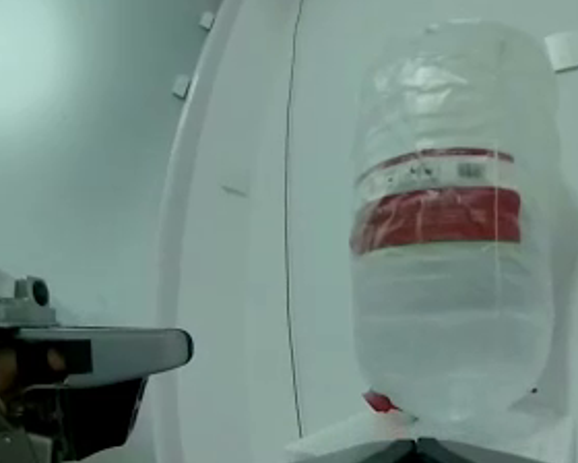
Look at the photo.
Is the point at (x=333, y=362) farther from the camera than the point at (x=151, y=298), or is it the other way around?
The farther one is the point at (x=151, y=298).
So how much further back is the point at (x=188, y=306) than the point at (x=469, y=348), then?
71.8 cm more distance.
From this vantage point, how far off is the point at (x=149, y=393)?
The depth is 83.9 cm.
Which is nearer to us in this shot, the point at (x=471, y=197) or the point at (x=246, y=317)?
The point at (x=471, y=197) is nearer.
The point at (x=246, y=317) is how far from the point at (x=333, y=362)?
approx 41.1 cm
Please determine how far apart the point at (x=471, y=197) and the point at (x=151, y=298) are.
89.9 cm
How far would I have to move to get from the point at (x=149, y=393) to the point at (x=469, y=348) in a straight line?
Roughly 89.2 cm in a straight line.
